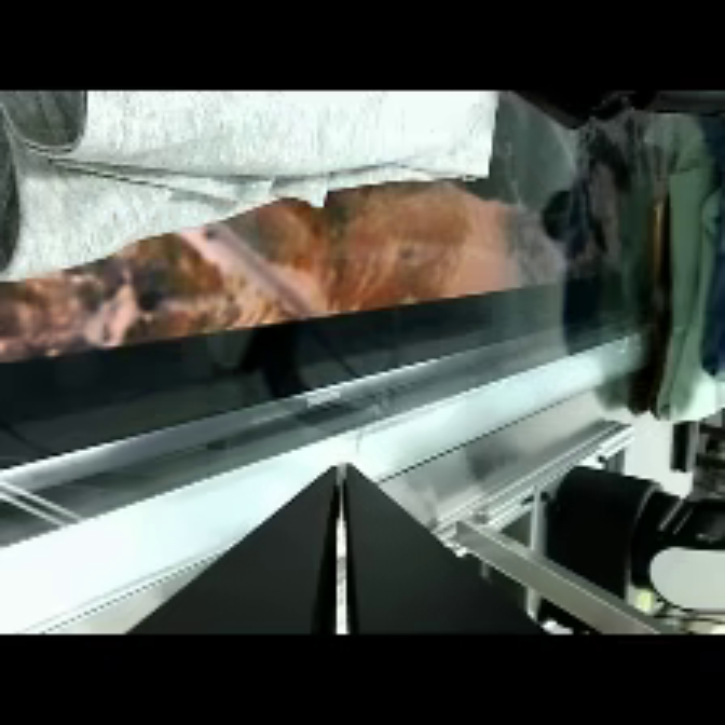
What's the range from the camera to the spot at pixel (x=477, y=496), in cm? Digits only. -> 59.9
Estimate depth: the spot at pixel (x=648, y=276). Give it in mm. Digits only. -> 845
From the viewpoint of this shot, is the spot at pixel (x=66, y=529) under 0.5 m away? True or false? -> True
